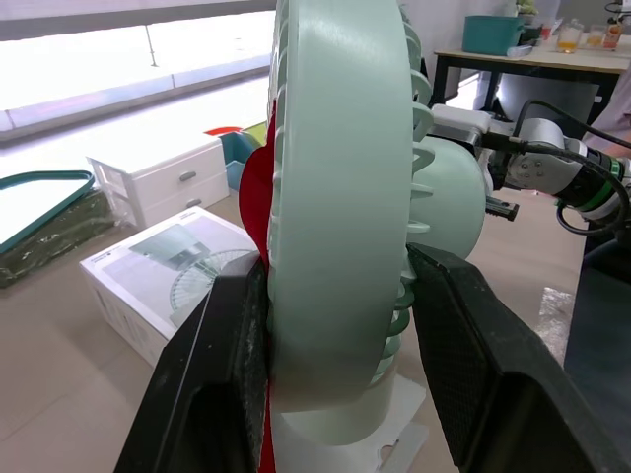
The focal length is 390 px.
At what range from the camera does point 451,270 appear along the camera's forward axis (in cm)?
7.2

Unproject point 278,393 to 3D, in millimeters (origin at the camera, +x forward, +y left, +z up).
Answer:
(83, 8, -35)

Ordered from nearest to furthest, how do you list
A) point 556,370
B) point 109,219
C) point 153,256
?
point 556,370 → point 153,256 → point 109,219

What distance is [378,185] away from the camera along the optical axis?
70 millimetres

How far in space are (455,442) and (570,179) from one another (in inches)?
14.16

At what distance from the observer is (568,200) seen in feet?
1.223

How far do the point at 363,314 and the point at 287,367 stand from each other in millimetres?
19

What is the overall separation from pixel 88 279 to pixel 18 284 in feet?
0.508

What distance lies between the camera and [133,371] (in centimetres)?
37.7

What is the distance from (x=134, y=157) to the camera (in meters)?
0.565

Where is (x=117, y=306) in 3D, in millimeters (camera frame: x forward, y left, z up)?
(366, 189, -70)

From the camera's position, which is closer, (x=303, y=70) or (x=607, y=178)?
(x=303, y=70)

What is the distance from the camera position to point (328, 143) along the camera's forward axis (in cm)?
6.9

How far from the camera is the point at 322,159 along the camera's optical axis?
69 millimetres

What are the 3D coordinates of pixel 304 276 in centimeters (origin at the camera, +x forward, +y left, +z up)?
(7.1, 0.2, -0.8)

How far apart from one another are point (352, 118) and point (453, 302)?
0.037 metres

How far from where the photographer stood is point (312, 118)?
6.9 cm

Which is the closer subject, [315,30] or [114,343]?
[315,30]

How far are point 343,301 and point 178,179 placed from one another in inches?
21.70

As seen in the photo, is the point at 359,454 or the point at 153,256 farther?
the point at 153,256

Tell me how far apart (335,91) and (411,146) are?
1.7cm

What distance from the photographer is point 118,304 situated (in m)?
0.360

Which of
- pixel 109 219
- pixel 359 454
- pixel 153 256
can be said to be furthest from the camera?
pixel 109 219
